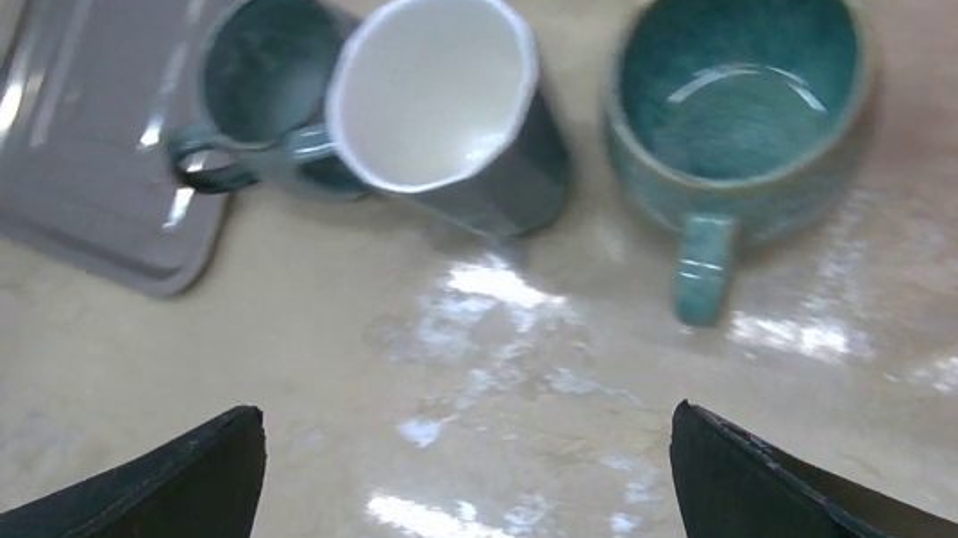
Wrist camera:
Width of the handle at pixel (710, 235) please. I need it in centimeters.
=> roughly 1.8 cm
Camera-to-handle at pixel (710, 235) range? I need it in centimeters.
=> roughly 26.1 cm
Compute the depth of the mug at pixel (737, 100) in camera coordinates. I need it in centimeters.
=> roughly 31.9 cm
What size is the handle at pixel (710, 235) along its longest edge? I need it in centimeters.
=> roughly 4.2 cm
